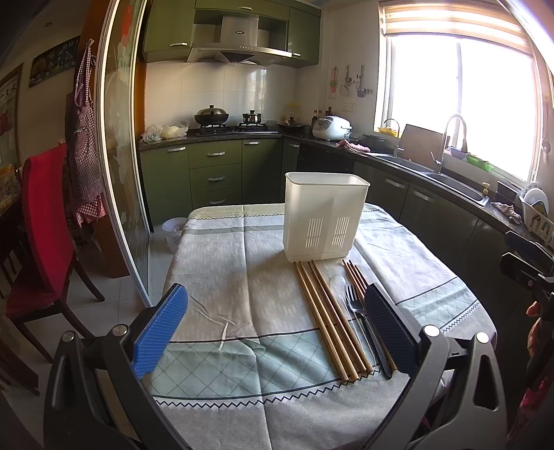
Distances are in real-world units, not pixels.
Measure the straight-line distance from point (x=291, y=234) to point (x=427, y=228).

about 849 mm

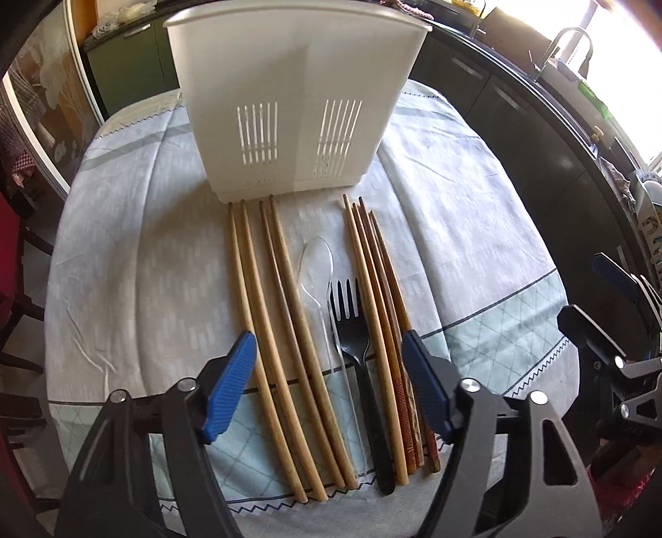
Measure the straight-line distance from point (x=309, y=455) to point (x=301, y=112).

about 218 mm

